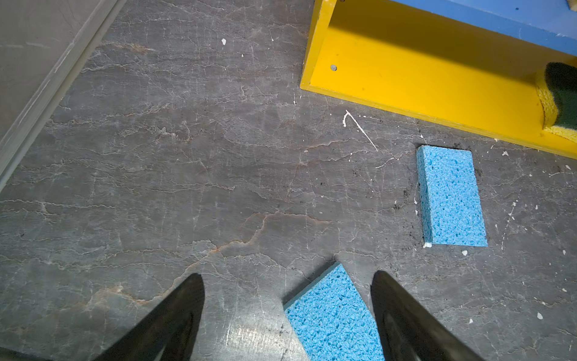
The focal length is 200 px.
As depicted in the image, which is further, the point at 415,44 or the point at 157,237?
the point at 415,44

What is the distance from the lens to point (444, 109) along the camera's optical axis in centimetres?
29.8

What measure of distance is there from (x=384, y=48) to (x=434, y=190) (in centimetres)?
21.0

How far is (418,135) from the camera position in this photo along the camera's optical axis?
0.297 m

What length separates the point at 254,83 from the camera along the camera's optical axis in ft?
0.920

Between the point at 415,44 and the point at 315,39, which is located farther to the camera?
the point at 415,44

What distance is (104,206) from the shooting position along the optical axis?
224mm

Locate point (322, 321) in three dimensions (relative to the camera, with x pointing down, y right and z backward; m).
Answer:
(0.135, 0.035, -0.217)

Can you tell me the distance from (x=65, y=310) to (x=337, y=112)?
362 millimetres

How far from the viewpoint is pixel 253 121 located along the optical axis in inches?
10.55

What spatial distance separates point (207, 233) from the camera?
9.15 inches

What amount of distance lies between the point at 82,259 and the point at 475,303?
1.462ft

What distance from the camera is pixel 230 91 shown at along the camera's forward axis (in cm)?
27.3

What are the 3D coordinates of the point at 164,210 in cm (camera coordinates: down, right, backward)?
(3.1, -14.0, -23.1)

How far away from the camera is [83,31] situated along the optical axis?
31.4 centimetres

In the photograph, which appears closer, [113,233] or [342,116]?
[113,233]

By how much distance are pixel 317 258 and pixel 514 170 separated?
0.327m
